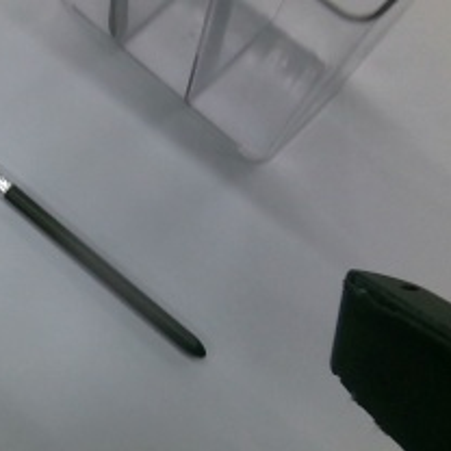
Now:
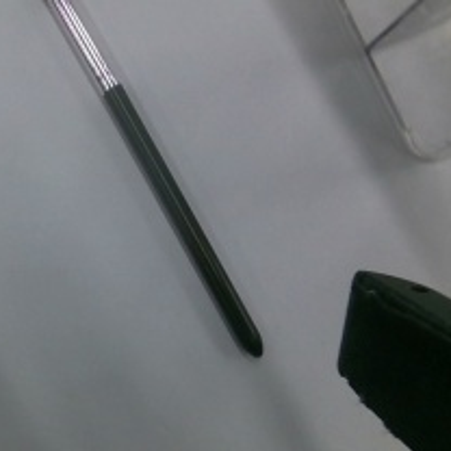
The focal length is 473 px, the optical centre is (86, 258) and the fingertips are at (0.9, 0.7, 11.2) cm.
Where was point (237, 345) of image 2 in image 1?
[178, 350]
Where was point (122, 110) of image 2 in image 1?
[24, 204]
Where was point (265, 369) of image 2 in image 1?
[212, 370]
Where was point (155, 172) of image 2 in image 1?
[60, 238]
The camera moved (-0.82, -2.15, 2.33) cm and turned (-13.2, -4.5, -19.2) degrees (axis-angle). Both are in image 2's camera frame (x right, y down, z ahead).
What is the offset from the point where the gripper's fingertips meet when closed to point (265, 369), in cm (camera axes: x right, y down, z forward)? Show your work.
Same point in image 1: (212, 370)
Lens distortion: small
Without the rotation = (212, 370) rotated by (13.2, 4.5, 19.2) degrees = (221, 303)
Parallax in y = 303 - 369 = -66 px
Pixels from centre = 303 - 258 = 45 px
Depth = (focal length * move down - pixels from centre * move ahead) / parallax = (473 * (-2.15) - 45 * 2.33) / (-66) = (-1016.95 - 104.85) / (-66) = -1121.8 / (-66) = 17.0 cm
Right of the camera = (x - centre x) * depth / focal length = (265 - 86) * 17.0 / 473 = 6.4 cm
Down from the camera = (y - centre y) * depth / focal length = (369 - 258) * 17.0 / 473 = 4.0 cm
Offset = (right, down, depth) - fingertips = (6.4, 4.0, 17.0) - (0.9, 0.7, 11.2) = (5.5, 3.3, 5.8) cm
Between the fingers? no
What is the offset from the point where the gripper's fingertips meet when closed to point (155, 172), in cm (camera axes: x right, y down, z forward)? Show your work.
Same point in image 1: (60, 238)
Lens distortion: small
Without the rotation = (60, 238) rotated by (13.2, 4.5, 19.2) degrees = (123, 126)
Parallax in y = 126 - 172 = -46 px
Pixels from centre = 126 - 258 = -132 px
Depth = (focal length * move down - pixels from centre * move ahead) / parallax = (473 * (-2.15) - (-132) * 2.33) / (-46) = (-1016.95 - (-307.56)) / (-46) = -709.39 / (-46) = 15.4 cm
Right of the camera = (x - centre x) * depth / focal length = (155 - 86) * 15.4 / 473 = 2.2 cm
Down from the camera = (y - centre y) * depth / focal length = (172 - 258) * 15.4 / 473 = -2.8 cm
Offset = (right, down, depth) - fingertips = (2.2, -2.8, 15.4) - (0.9, 0.7, 11.2) = (1.3, -3.5, 4.2) cm
Between the fingers? no
